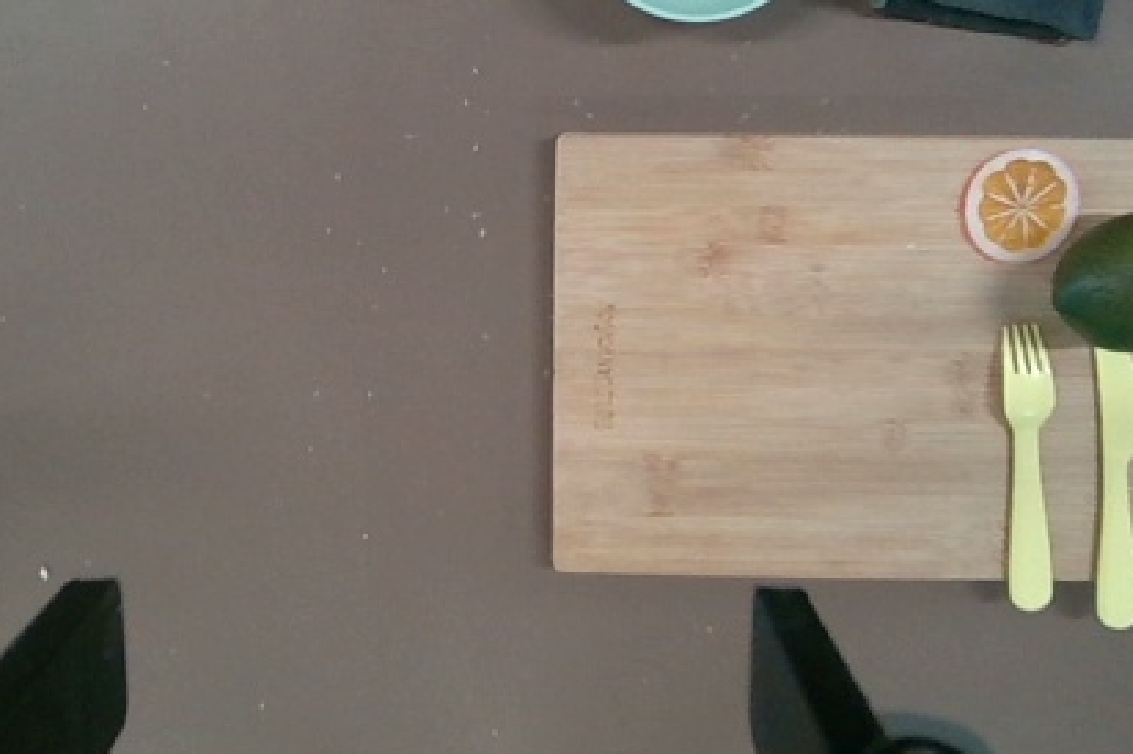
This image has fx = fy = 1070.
Before the grasp: does the orange slice at <1021, 199> fit within a 10 cm grip aperture? True or false?
true
Estimate the distance between the camera and the orange slice at <1021, 199>. (Unit: cm)
52.9 cm
What distance is there between the cutting board at <776, 304> and the orange slice at <1021, 199> (cm)?
13.1 cm
Can you tell how far the cutting board at <776, 304> is from the camera (cm)?
54.7 cm
